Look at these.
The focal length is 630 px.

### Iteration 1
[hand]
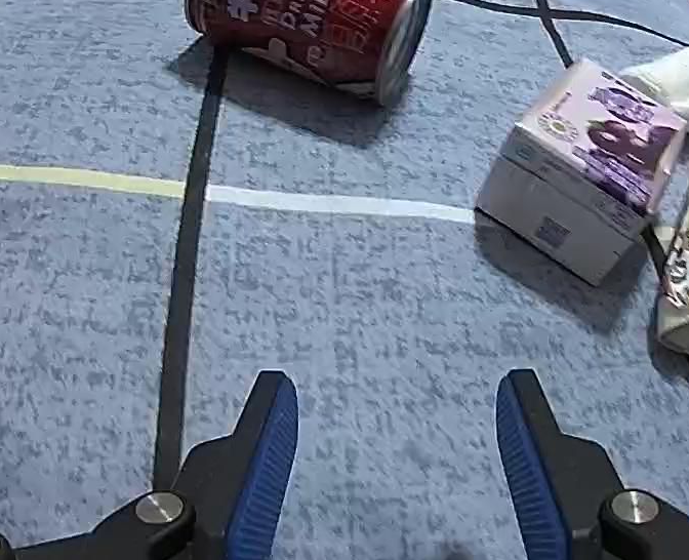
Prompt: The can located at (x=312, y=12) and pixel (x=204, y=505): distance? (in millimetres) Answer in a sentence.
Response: The actual distance between the can located at (x=312, y=12) and pixel (x=204, y=505) is close to 173 millimeters.


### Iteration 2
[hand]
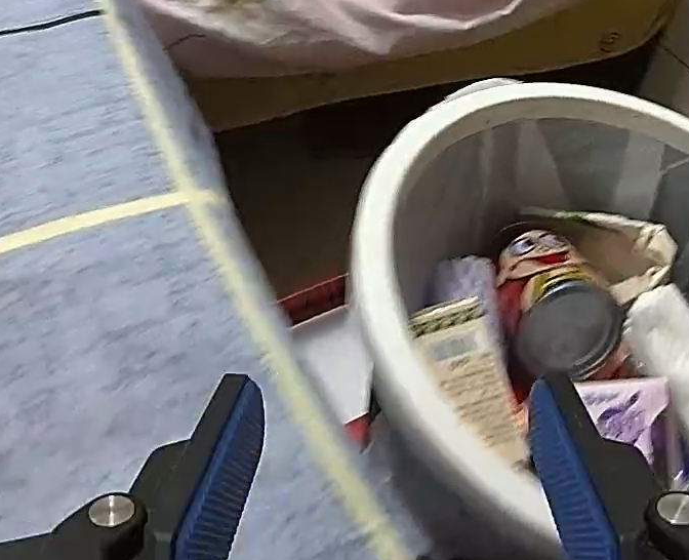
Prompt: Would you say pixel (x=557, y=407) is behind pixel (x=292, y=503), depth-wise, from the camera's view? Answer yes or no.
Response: no

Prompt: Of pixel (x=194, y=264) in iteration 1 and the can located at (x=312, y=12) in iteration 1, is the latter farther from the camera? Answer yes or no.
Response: yes

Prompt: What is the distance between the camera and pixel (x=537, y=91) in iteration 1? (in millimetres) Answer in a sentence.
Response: The range from the camera to pixel (x=537, y=91) in iteration 1 is 261 millimeters.

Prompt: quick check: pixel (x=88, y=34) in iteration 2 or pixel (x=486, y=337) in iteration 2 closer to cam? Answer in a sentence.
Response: The nearer to the camera, of pixel (x=88, y=34) in iteration 2 and pixel (x=486, y=337) in iteration 2, is pixel (x=486, y=337) in iteration 2.

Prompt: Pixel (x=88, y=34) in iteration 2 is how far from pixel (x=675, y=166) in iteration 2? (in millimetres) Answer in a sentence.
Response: The estimated distance from pixel (x=88, y=34) in iteration 2 to pixel (x=675, y=166) in iteration 2 is 322 millimeters.

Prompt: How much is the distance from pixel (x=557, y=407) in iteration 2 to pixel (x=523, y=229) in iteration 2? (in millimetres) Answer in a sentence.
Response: As the crow flies, pixel (x=557, y=407) in iteration 2 to pixel (x=523, y=229) in iteration 2 is 236 millimeters.

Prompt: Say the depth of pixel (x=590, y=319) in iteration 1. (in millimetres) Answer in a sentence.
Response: Pixel (x=590, y=319) in iteration 1 has a depth from the camera of 188 millimeters.

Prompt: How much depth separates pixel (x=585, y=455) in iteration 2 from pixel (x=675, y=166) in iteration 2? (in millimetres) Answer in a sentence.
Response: Behind pixel (x=585, y=455) in iteration 2, at a greater camera distance, sits pixel (x=675, y=166) in iteration 2, by 213 millimeters.

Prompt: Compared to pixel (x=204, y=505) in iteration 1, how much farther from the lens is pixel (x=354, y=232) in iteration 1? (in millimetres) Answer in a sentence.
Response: Pixel (x=354, y=232) in iteration 1 is more remote from the camera than pixel (x=204, y=505) in iteration 1 by 111 millimeters.

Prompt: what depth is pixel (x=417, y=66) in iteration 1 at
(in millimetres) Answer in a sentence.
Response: Judging by eye, pixel (x=417, y=66) in iteration 1 is 255 millimeters from the camera.

